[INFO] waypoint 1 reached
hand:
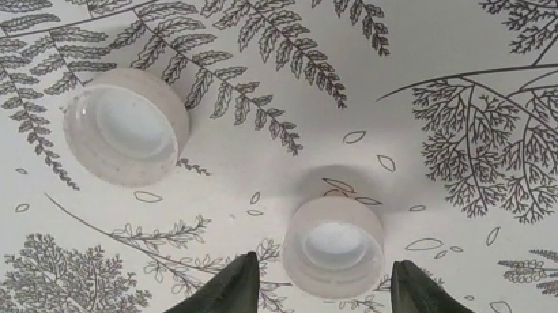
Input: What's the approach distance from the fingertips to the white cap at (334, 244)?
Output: About 0.6 inches
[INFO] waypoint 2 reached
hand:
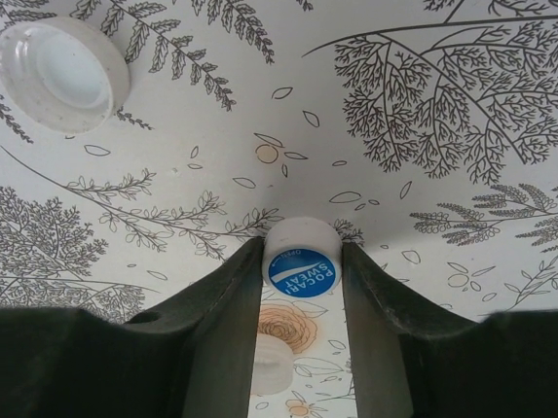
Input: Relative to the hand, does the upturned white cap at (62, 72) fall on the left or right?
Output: Left
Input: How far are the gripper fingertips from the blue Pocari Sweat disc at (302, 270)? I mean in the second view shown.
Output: About 0.6 inches
